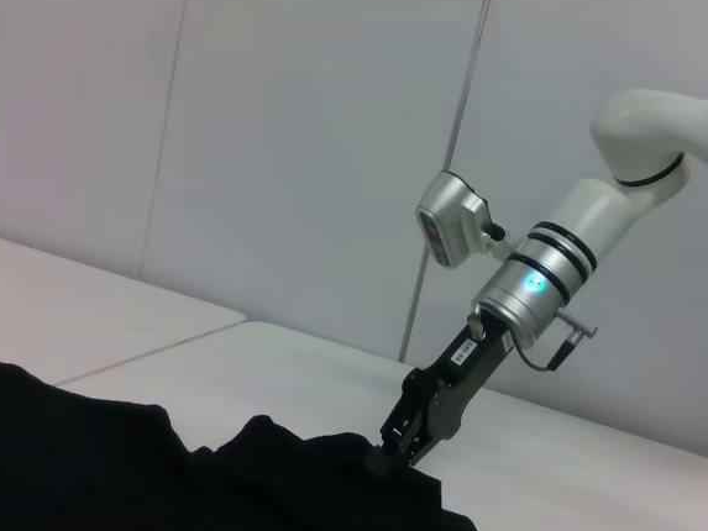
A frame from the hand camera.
depth at point (498,129)	81 centimeters
straight-line distance point (50,451) to point (98,356)	21 centimeters
Euclidean distance point (656,487) to point (68,196)	77 centimeters
further back: point (68,196) or point (98,356)	point (68,196)
camera-to-point (656,487) distance	66 centimeters
closer: point (50,451) or point (77,311)	point (50,451)
point (85,261) camera depth	100 centimeters
3D distance between point (85,261) and point (77,311)	22 centimeters
